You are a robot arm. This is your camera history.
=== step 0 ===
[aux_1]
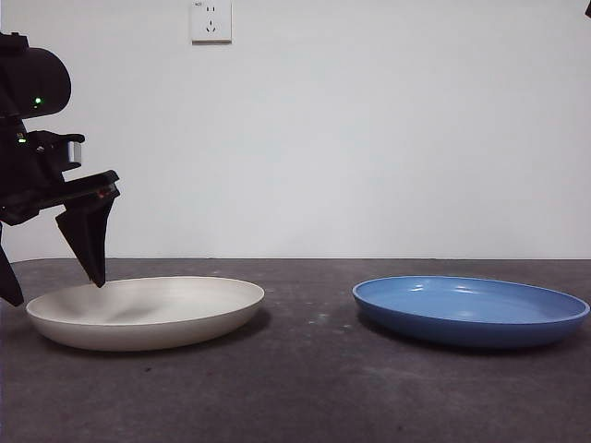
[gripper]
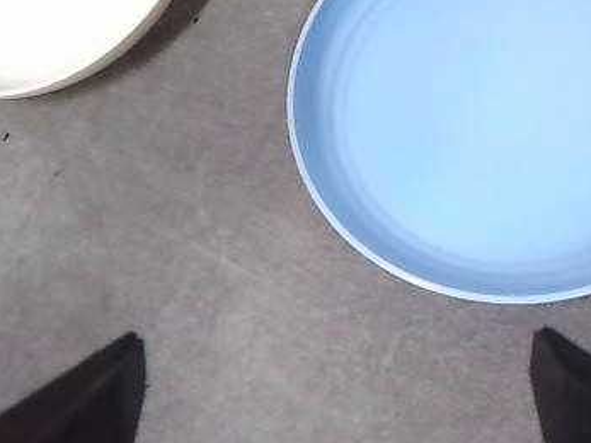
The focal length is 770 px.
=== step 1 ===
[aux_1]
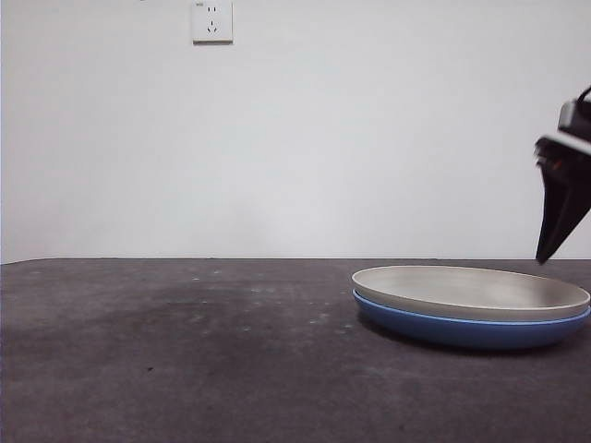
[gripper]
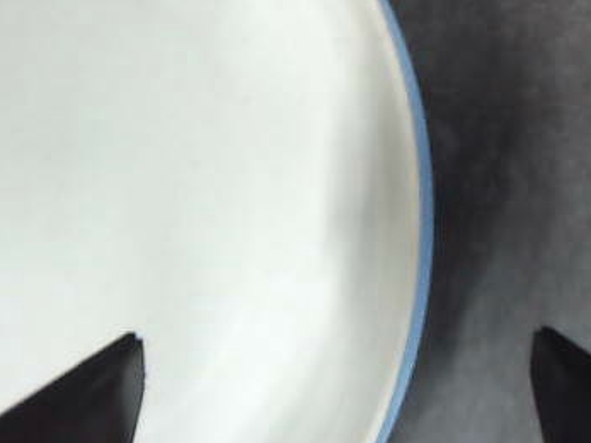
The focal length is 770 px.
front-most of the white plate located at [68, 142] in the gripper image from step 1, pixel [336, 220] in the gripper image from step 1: pixel [336, 220] in the gripper image from step 1
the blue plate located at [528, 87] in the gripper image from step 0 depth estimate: 0.337 metres
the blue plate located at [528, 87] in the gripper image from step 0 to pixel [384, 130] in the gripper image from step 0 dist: 0.068 metres
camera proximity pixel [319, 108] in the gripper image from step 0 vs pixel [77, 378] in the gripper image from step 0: pixel [77, 378] in the gripper image from step 0
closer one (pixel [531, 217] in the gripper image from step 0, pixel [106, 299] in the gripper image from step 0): pixel [531, 217] in the gripper image from step 0
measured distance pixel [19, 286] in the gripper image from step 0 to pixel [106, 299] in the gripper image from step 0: 0.051 metres
